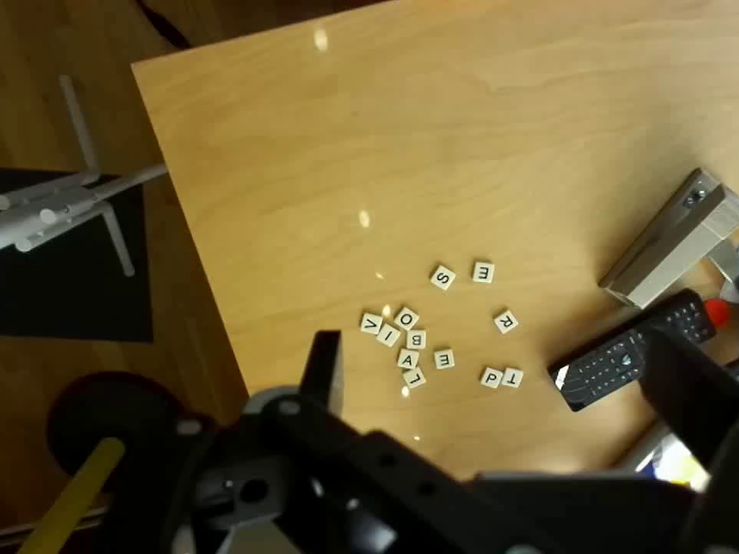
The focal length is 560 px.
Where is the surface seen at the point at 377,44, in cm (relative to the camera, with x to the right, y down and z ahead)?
(0.7, -19.5, 47.4)

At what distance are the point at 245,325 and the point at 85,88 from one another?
0.955 meters

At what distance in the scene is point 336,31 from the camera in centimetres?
47.2

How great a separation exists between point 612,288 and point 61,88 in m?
1.218

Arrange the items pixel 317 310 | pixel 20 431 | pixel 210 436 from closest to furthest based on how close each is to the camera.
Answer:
pixel 210 436
pixel 317 310
pixel 20 431

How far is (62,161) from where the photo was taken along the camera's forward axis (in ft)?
4.248

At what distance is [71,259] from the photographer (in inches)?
53.37

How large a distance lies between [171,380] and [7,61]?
0.804 metres

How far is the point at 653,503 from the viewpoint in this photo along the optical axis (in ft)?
0.290

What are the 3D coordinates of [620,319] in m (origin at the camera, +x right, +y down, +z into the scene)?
(0.251, 0.043, 0.554)

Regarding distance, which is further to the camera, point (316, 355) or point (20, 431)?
point (20, 431)

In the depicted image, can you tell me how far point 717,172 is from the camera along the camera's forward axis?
504 millimetres

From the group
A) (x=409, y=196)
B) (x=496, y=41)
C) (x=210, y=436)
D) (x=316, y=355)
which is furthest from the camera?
(x=409, y=196)

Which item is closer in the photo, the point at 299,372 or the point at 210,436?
the point at 210,436

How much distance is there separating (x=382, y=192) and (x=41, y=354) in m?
1.277

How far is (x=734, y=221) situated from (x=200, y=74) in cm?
46.5

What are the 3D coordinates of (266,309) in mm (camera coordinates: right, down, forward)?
(-100, 32, 552)

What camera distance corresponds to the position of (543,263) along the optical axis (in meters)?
0.536

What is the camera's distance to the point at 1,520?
1.620 meters

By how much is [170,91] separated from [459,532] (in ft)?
1.619

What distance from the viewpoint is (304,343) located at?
1.852 feet

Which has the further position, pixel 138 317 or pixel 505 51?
pixel 138 317

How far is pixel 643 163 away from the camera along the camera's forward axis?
502mm
